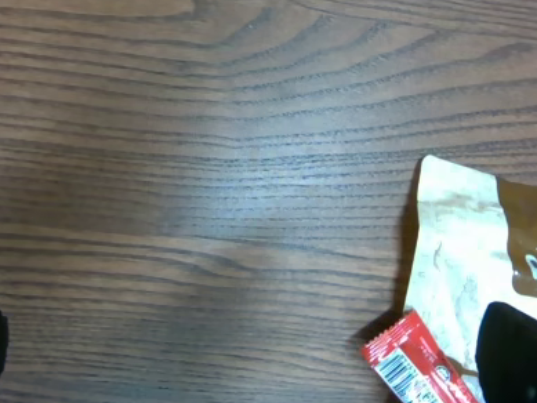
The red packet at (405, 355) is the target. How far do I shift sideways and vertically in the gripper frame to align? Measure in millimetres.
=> right by 81 millimetres and down by 101 millimetres
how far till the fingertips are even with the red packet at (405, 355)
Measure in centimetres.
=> 8.1 centimetres
